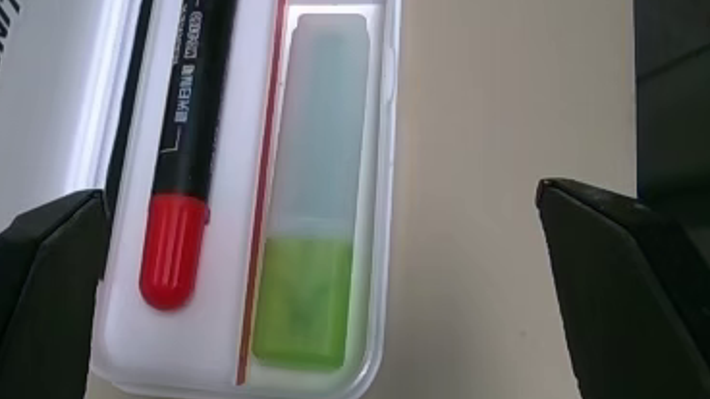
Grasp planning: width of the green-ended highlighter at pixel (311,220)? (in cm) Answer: About 2.5 centimeters
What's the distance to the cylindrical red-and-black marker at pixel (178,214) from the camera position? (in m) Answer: About 0.227 meters
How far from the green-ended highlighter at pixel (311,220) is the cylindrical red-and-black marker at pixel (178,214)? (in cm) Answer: About 4.0 centimeters
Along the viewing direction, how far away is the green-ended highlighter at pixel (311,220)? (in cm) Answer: About 22.8 centimeters
